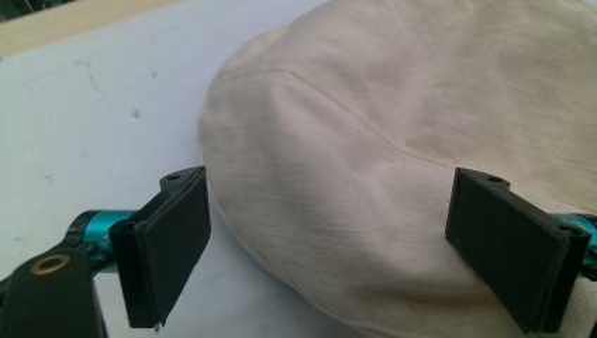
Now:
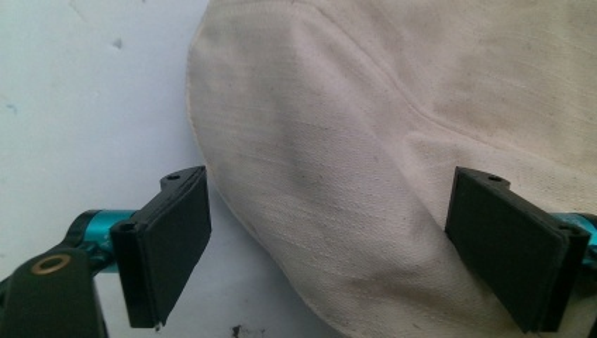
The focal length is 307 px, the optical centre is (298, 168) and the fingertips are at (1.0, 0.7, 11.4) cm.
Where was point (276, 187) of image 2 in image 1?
[278, 218]
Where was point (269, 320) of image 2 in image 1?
out of view
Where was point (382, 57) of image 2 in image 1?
[352, 104]
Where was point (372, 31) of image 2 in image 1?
[340, 85]
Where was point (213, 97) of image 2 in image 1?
[220, 154]
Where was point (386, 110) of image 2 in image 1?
[361, 146]
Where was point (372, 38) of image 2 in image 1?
[341, 91]
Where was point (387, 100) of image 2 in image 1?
[361, 138]
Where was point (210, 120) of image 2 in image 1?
[220, 173]
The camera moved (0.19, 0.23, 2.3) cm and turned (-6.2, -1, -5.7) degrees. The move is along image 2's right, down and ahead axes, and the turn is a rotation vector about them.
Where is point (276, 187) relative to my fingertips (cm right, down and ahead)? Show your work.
Match in image 1: (278, 218)
Lens distortion: small
Corrected for the turn = (278, 218) rotated by (6.2, 1, 5.7) degrees = (280, 182)
Shift in y = 182 - 187 = -5 px, too small to triangulate
Depth by eye: about 9.0 cm
Right of the camera = (x - centre x) * depth / focal length = (276 - 298) * 9.0 / 307 = -0.6 cm
Down from the camera = (y - centre y) * depth / focal length = (187 - 168) * 9.0 / 307 = 0.6 cm
Offset = (right, down, depth) - fingertips = (-0.6, 0.6, 9.0) - (1.0, 0.7, 11.4) = (-1.6, -0.1, -2.4) cm
If I closed now, would that point be between the fingertips? yes
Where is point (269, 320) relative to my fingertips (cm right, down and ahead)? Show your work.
Match in image 1: out of view, so can't triangulate
Depth by eye: about 11.9 cm
Right of the camera = (x - centre x) * depth / focal length = (269 - 298) * 11.9 / 307 = -1.1 cm
Down from the camera = (y - centre y) * depth / focal length = (320 - 168) * 11.9 / 307 = 5.9 cm
Offset = (right, down, depth) - fingertips = (-1.1, 5.9, 11.9) - (1.0, 0.7, 11.4) = (-2.1, 5.2, 0.5) cm
If I closed now, would that point be between the fingertips? no
